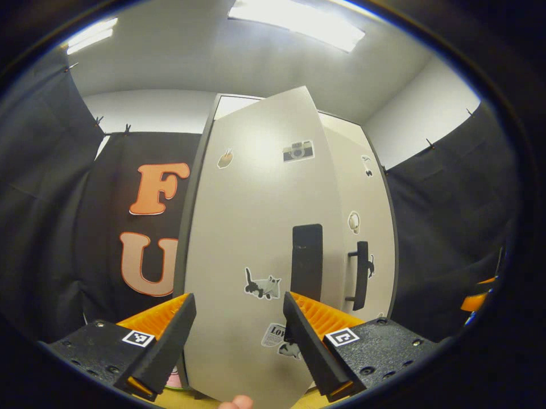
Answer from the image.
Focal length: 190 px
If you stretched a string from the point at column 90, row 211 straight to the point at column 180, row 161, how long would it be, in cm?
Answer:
Close to 55.9 cm.
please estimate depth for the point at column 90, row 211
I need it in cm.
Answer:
53.3 cm.
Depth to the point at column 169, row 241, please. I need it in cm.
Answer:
Looks like 70.2 cm.
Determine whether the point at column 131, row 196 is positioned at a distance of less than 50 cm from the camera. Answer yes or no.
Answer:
No.
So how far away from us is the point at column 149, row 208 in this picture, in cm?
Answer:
I'd estimate 69.5 cm.
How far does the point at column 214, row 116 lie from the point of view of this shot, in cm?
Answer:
41.8 cm, roughly.
